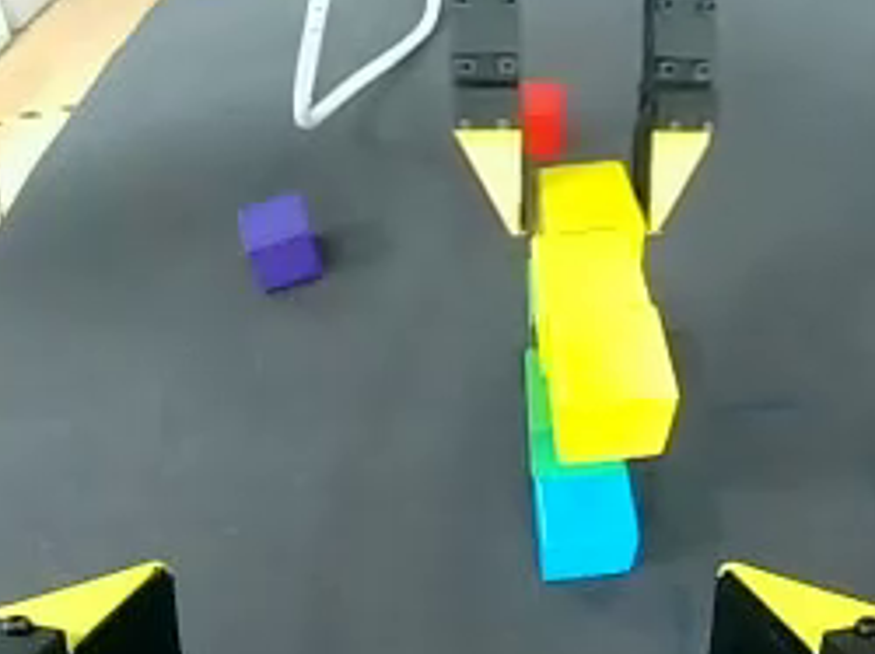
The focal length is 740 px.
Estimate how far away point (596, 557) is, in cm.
22.9
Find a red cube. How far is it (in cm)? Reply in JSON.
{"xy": [544, 131], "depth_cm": 37.1}
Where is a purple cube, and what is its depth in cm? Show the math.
Pixel: (274, 229)
Opposite edges: (266, 204), (296, 286)
Apparent size = √((296 - 266)² + (286 - 204)²) = 87 px
True size ≈ 4.0 cm
Depth = focal length × true size / apparent size = 740 × 4.0 / 87 = 34.0 cm
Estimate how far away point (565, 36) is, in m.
0.47
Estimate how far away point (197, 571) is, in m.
0.25
